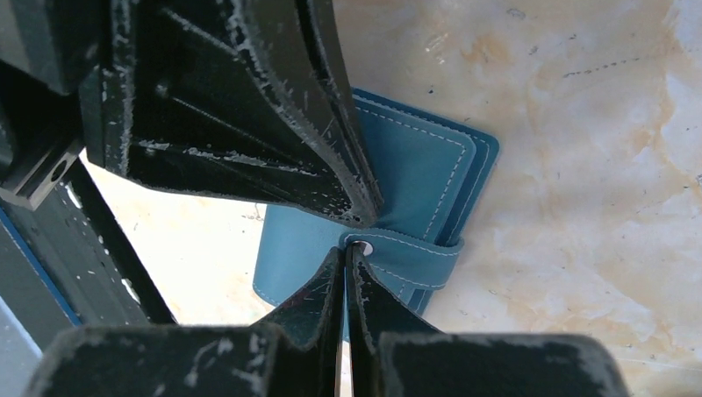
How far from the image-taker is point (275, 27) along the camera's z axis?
6.4cm

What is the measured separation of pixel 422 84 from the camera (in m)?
0.139

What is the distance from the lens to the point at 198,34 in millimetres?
65

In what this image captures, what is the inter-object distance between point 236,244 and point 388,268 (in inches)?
3.44

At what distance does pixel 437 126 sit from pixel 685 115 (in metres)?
0.079

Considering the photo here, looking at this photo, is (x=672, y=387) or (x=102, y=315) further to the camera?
(x=102, y=315)

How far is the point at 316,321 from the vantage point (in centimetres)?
7.8

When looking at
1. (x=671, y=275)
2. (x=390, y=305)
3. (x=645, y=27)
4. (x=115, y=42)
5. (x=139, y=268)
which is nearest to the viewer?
(x=115, y=42)

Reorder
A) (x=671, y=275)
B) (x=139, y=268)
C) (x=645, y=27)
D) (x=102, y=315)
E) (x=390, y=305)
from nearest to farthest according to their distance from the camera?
1. (x=390, y=305)
2. (x=645, y=27)
3. (x=671, y=275)
4. (x=139, y=268)
5. (x=102, y=315)

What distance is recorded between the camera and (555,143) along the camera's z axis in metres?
0.133

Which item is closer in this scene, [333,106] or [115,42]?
[115,42]

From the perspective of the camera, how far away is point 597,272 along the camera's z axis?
146mm

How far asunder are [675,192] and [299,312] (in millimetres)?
134

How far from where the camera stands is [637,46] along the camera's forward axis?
0.116 meters

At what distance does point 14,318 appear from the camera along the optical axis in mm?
274

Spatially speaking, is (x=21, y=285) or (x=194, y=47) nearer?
(x=194, y=47)

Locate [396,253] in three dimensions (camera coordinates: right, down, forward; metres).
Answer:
(0.017, 0.021, 0.143)

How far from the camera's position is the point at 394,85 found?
0.467ft

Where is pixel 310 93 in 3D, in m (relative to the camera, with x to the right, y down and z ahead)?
(-0.009, -0.023, 0.083)

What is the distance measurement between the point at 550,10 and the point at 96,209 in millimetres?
241

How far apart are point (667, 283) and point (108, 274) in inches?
11.20

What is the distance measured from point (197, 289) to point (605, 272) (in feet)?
0.659

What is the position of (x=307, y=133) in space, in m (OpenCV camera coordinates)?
(-0.010, -0.015, 0.086)
